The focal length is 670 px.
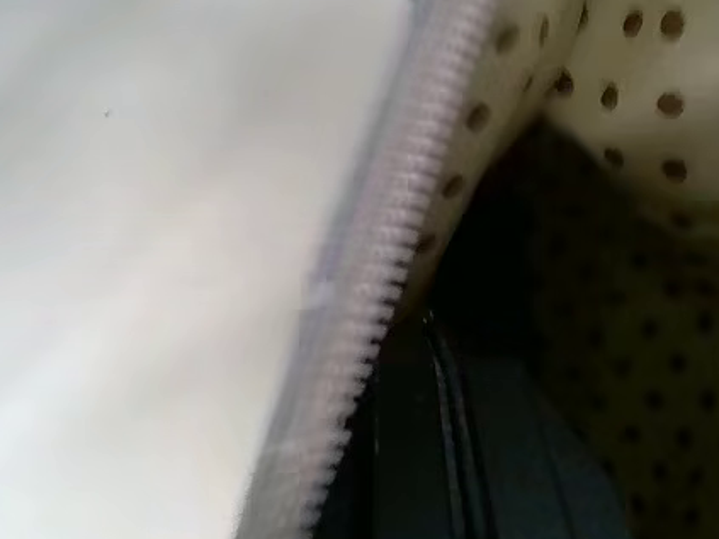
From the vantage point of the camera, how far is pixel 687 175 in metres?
0.083

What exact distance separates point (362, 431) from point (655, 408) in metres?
0.056

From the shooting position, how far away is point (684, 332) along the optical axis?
95 mm

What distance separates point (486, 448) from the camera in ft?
0.206

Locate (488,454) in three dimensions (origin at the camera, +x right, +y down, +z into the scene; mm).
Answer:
(12, 17, 62)

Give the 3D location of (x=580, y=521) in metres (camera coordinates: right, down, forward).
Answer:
(0.020, 0.022, 0.058)

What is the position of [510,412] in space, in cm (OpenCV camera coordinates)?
(1.5, 1.4, 6.5)

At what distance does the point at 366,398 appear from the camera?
2.62 inches

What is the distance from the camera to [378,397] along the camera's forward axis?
6.7 centimetres

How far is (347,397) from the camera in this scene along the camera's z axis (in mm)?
67

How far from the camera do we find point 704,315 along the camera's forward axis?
0.305ft

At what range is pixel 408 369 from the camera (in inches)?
2.72

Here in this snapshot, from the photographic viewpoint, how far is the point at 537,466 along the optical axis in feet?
0.202
